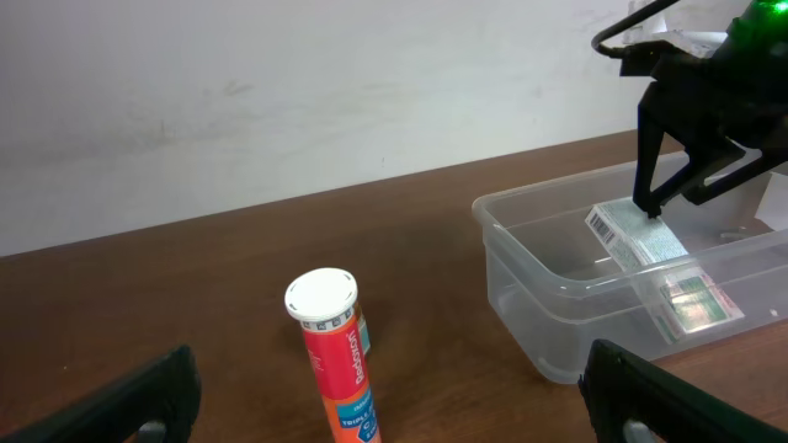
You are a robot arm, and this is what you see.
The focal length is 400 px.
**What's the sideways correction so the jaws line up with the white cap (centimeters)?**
3.3 to the left

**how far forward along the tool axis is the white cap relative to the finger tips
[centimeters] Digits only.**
7.9

